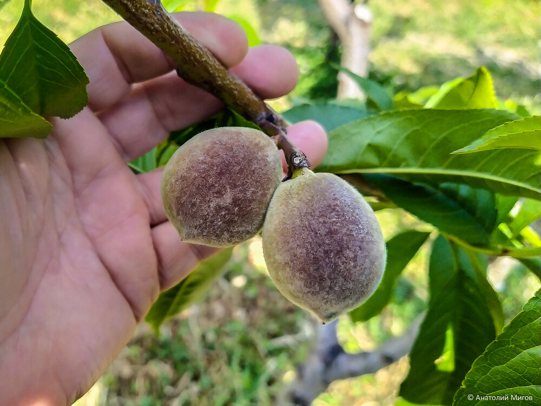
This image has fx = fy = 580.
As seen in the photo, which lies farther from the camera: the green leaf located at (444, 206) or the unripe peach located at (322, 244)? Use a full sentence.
Between the green leaf located at (444, 206) and the unripe peach located at (322, 244), the one lying at greater depth is the green leaf.
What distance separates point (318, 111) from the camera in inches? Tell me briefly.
The camera's distance to point (318, 111) comes out to 9.6 inches.
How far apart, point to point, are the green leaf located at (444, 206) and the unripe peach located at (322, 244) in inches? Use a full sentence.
The Euclidean distance from the green leaf located at (444, 206) to the unripe peach located at (322, 244) measures 2.8 inches.
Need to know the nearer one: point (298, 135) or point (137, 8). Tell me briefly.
Depth-wise, of point (298, 135) and point (137, 8), the nearer is point (137, 8).
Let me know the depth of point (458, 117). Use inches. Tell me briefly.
Point (458, 117) has a depth from the camera of 7.6 inches.
